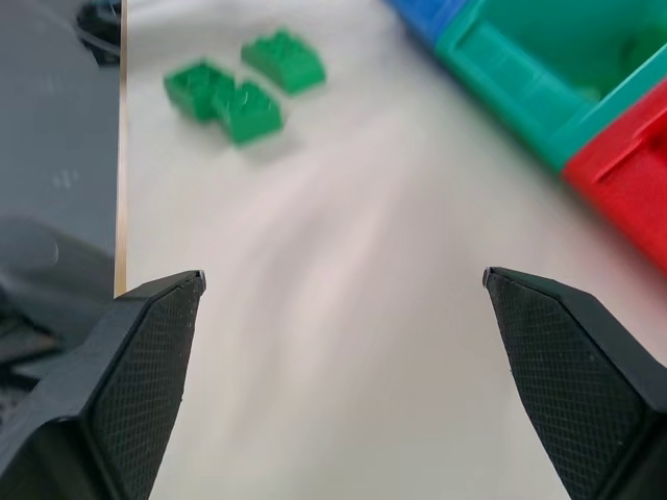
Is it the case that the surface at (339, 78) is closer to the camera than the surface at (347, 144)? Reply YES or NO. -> NO.
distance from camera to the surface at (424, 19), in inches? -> 9.9in from the camera.
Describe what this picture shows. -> A gripper's two dark fingers are over a pale tabletop, with a few green blocks near the table's edge and blue, green and red bins at the upper right.
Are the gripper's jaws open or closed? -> The gripper's jaws are open.
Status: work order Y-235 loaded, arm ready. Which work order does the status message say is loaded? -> The loaded work order is Y-235.
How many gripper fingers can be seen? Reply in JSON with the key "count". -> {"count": 2}
